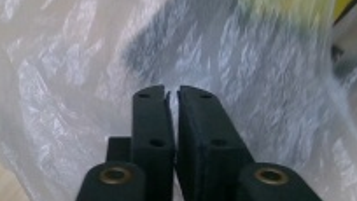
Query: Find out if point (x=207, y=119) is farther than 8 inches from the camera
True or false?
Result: False
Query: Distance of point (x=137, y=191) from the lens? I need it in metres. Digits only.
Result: 0.070
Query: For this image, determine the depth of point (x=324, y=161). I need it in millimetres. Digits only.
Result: 162
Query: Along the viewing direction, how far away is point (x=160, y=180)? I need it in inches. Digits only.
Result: 3.3
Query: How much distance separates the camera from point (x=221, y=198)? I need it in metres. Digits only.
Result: 0.083
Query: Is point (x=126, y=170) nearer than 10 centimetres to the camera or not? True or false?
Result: True
